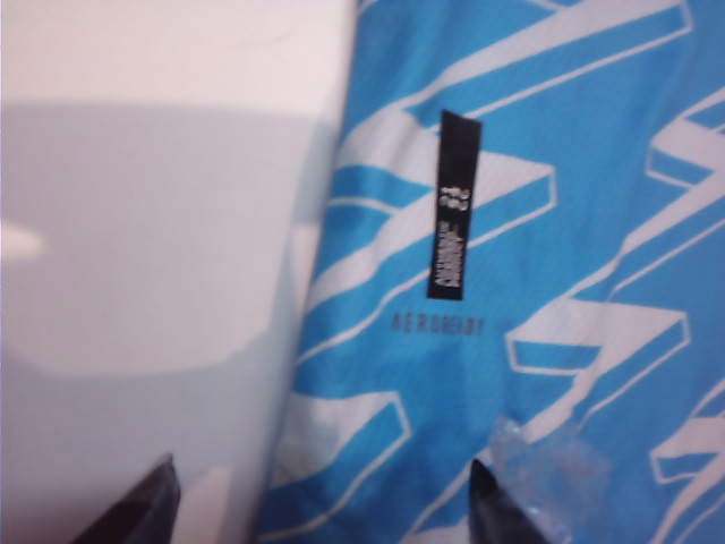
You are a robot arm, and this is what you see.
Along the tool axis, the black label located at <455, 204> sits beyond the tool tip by 7.2 cm.
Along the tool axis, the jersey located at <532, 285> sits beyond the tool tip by 7.3 cm.
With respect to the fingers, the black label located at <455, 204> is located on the right.
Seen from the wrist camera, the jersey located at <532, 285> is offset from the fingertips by 5.8 cm right.
